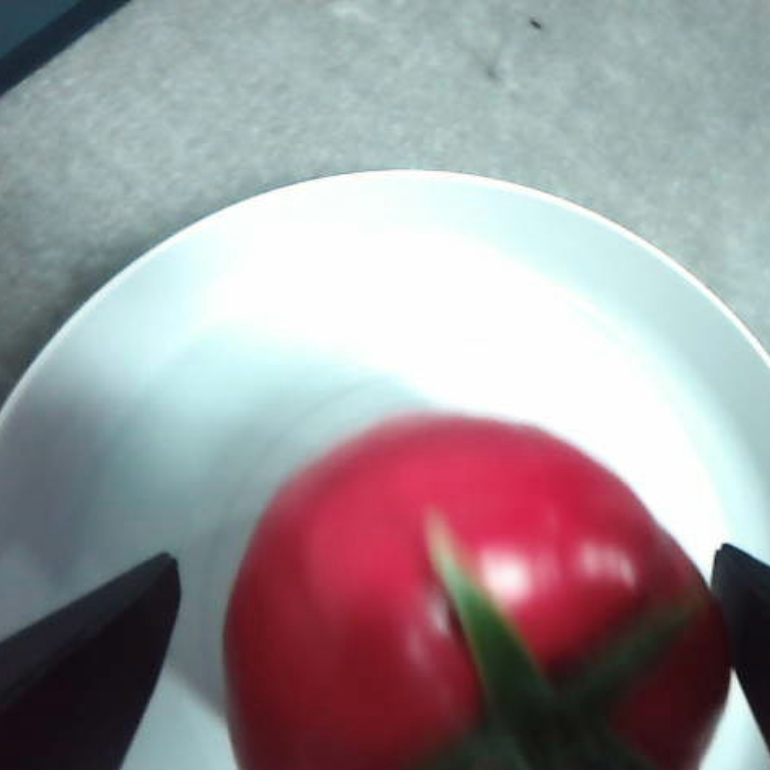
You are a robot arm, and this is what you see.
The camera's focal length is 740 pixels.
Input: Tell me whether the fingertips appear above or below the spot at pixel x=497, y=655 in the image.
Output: above
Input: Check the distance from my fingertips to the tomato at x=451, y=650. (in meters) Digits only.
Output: 0.033
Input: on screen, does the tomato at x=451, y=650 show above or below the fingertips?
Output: below
